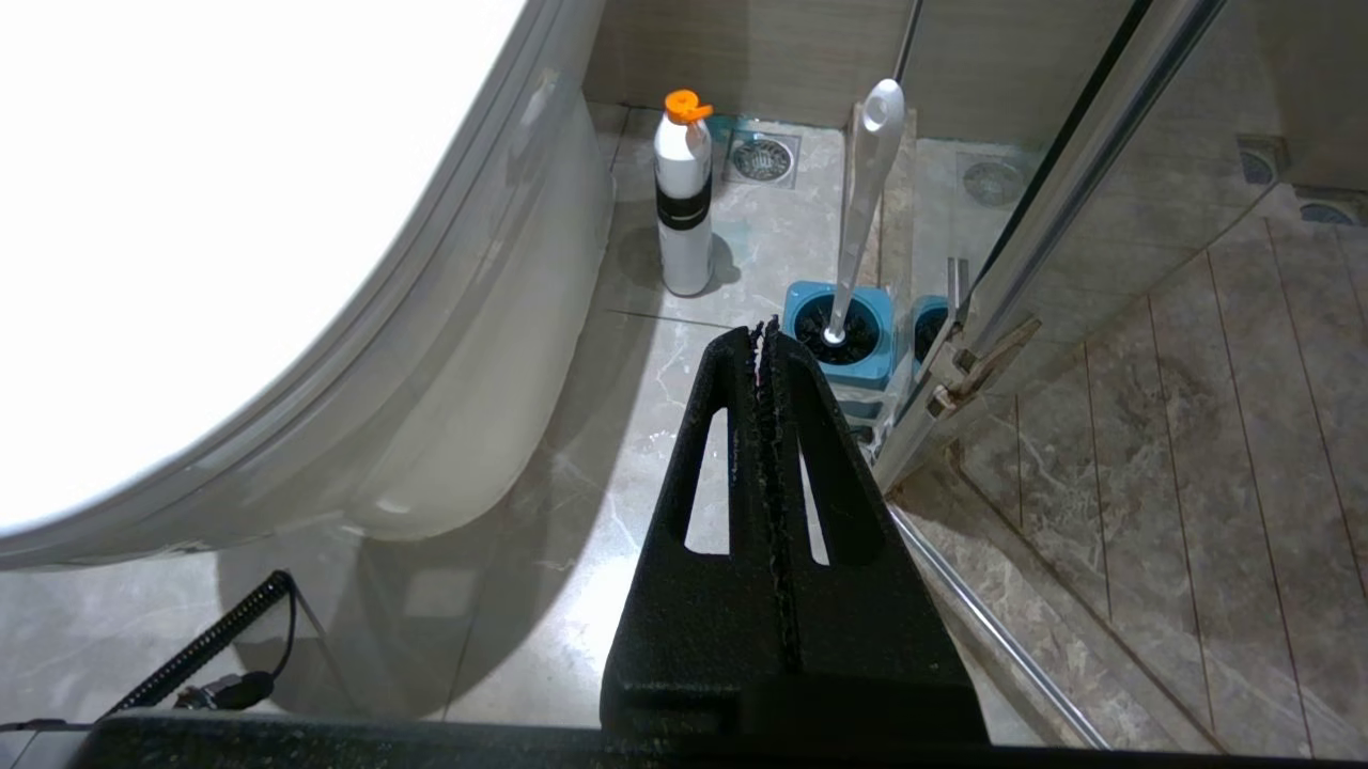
| the white cleaner bottle est. width (cm) | 5.3 |
| the toilet lid distance from viewpoint (cm) | 40.8 |
| the floor drain at [762, 158] distance from viewpoint (cm) | 91.2 |
